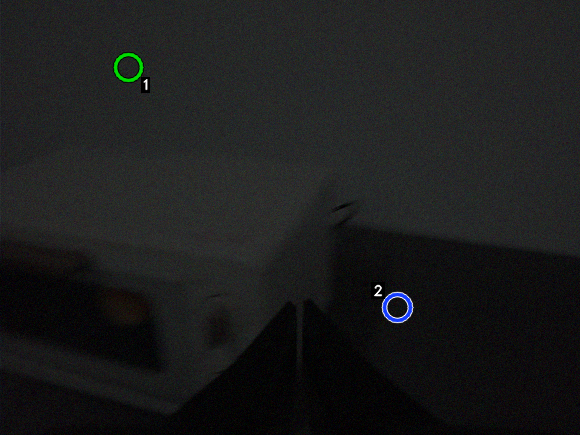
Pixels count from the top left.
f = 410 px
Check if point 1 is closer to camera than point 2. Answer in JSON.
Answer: {"answer": false}
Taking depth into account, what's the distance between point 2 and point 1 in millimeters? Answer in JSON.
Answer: {"answer_mm": 633}
